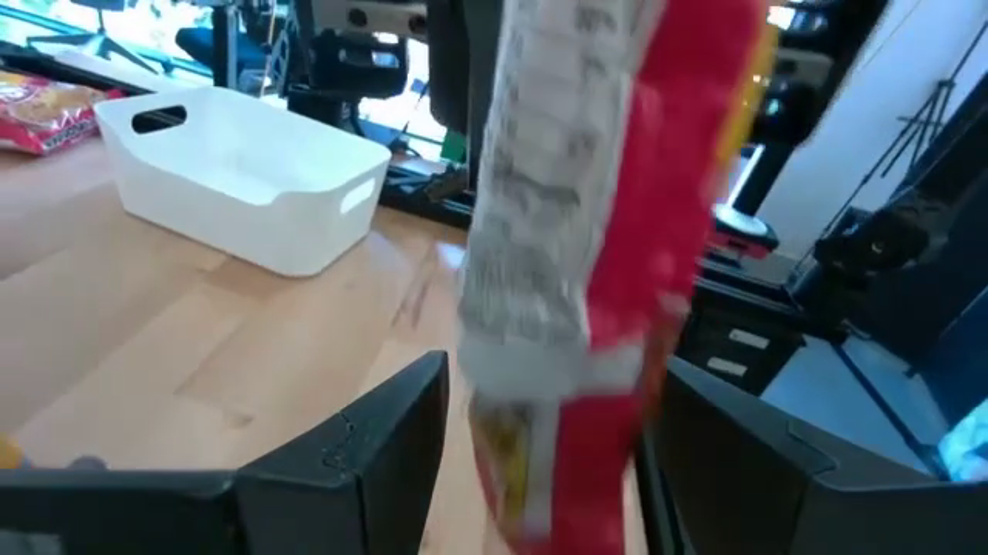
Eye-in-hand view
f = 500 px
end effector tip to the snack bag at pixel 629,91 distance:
6 cm
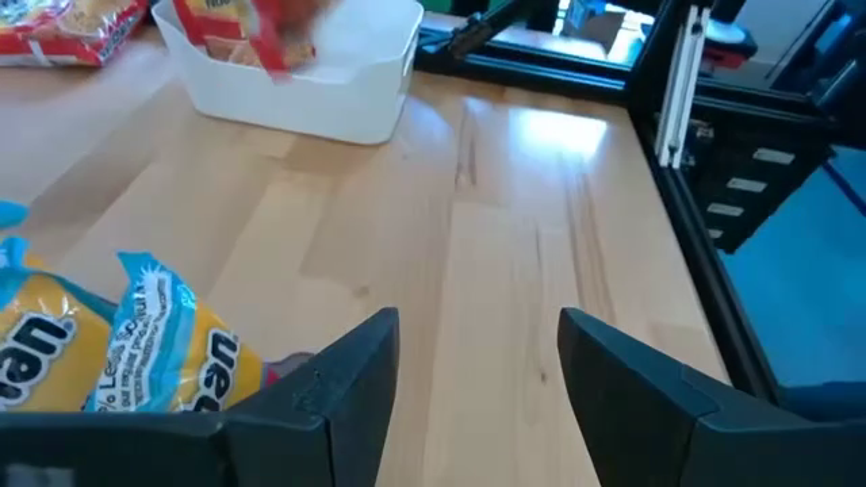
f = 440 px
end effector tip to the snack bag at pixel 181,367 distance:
8 cm
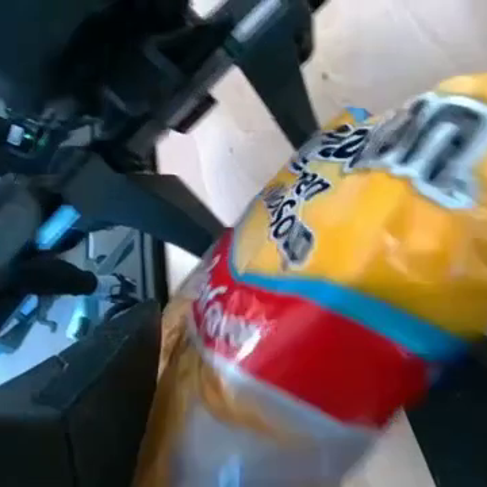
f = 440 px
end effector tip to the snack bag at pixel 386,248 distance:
5 cm
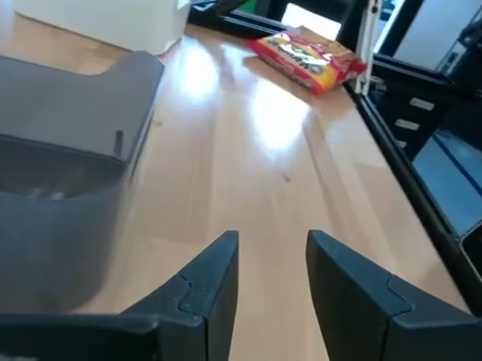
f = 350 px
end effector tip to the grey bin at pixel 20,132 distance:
21 cm
